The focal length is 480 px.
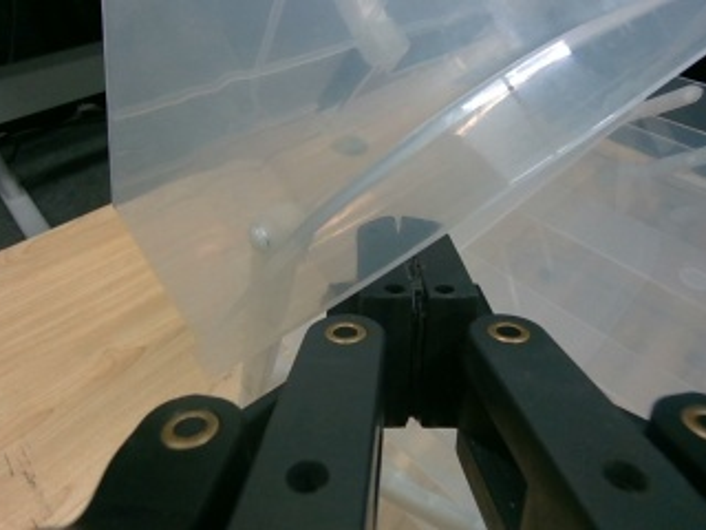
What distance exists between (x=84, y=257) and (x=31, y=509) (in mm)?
210

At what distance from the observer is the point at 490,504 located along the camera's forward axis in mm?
72

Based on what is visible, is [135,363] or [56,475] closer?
[56,475]

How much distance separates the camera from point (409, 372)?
0.09 m

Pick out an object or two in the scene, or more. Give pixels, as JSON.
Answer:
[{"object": "translucent lid", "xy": [257, 133]}]

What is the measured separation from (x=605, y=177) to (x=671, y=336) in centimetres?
18.3

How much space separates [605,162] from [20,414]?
1.763 feet

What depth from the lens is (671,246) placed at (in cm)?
40.6

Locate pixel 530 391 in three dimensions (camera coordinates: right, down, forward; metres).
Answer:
(0.024, 0.017, 0.064)

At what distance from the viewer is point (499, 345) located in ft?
0.25

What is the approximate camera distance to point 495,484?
0.240ft

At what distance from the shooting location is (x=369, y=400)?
0.208ft

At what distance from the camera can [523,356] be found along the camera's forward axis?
72 mm

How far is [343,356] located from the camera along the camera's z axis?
0.241 ft

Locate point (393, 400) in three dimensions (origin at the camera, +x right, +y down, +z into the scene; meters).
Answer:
(0.008, 0.026, 0.092)

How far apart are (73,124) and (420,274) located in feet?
7.22

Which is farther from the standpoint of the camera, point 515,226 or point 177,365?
point 515,226

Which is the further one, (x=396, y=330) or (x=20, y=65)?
(x=20, y=65)
